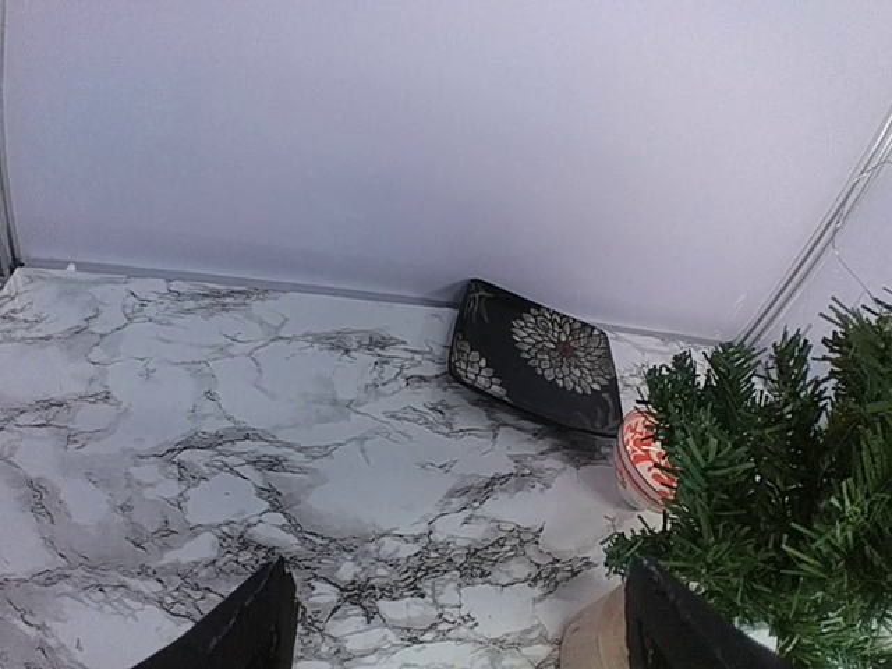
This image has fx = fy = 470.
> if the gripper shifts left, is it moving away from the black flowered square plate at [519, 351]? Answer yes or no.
yes
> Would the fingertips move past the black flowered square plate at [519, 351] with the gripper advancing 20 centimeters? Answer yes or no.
no
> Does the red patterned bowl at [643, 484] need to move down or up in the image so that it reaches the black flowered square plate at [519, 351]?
up
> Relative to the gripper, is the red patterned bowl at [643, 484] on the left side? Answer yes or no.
no
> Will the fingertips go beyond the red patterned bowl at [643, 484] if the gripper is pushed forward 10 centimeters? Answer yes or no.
no
